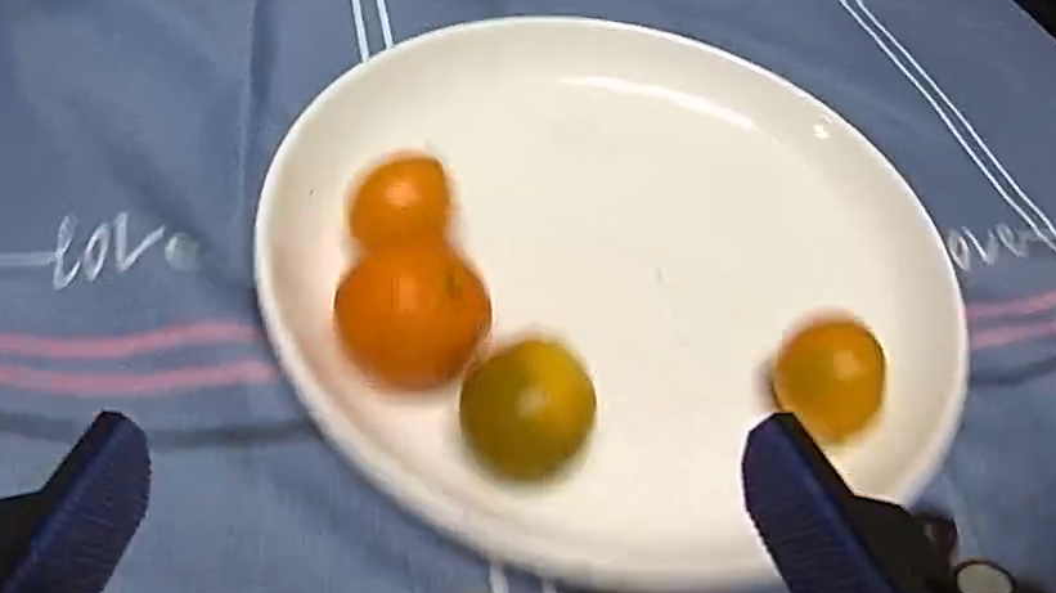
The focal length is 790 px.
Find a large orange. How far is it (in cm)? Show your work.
Location: (410, 302)
Edge pixels: (362, 368), (462, 258)
Size in the image = sqrt((462 - 362)^2 + (368 - 258)^2) = 149 px
Physical size: about 4.3 cm
Distance = focal length * physical size / size in the image = 790 * 4.3 / 149 = 22.8 cm
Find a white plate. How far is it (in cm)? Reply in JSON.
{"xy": [660, 203], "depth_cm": 31.0}
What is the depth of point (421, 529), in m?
0.205
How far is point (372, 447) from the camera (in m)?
0.196
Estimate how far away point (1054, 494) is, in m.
0.216
